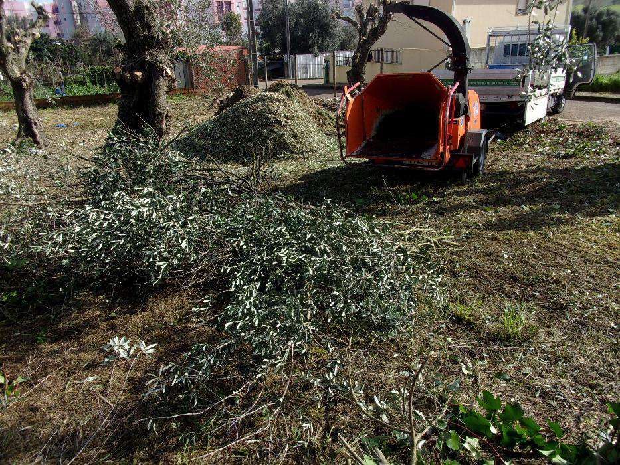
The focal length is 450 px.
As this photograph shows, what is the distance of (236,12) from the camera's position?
3853 cm

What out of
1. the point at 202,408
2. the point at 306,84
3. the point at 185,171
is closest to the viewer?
the point at 202,408

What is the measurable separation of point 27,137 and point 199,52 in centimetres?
409

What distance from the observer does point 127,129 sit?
237 inches

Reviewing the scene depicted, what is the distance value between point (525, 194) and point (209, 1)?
371 inches

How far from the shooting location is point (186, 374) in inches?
99.7

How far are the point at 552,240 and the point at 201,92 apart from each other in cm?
1754

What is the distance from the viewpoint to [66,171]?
160 inches

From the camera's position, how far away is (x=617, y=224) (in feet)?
16.5

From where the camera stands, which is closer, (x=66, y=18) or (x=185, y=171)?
(x=185, y=171)

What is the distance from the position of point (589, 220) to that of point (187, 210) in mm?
4529

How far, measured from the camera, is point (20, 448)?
8.27ft

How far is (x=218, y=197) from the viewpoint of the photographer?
3.87 metres

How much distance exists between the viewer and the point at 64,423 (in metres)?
2.66

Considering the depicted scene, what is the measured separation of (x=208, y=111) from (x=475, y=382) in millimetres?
13450

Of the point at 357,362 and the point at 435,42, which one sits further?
the point at 435,42

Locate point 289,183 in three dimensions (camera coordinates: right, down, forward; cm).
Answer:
(-33, -79, 711)

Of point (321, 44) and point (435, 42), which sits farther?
point (321, 44)

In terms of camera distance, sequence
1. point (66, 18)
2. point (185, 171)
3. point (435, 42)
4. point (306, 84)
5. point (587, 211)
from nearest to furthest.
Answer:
point (185, 171), point (587, 211), point (435, 42), point (306, 84), point (66, 18)

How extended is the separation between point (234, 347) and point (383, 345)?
42.5 inches

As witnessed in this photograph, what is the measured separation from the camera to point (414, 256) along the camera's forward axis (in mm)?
4047

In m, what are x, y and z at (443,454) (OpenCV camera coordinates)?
(0.69, 1.16, 2.33)

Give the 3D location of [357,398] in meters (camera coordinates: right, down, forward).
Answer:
(0.26, 0.91, 2.44)
